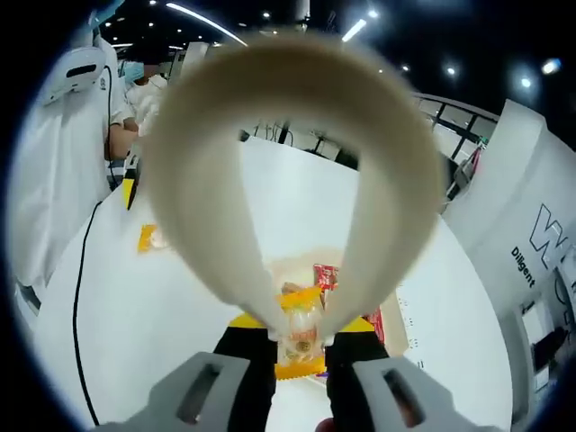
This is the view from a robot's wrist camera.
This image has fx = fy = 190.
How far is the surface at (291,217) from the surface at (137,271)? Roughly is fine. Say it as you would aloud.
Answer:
twenty-eight centimetres
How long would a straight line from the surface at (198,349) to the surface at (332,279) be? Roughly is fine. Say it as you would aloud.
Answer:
twenty centimetres
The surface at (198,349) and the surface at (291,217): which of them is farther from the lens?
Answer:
the surface at (291,217)
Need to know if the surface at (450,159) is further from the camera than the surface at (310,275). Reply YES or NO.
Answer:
YES
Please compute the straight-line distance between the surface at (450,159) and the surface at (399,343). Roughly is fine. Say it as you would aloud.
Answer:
three hundred twenty-one centimetres
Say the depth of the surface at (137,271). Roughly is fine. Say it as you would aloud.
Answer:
seventeen centimetres
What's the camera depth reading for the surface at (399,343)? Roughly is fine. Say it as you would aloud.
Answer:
nineteen centimetres
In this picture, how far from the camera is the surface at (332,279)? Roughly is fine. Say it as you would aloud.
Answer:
twenty-six centimetres
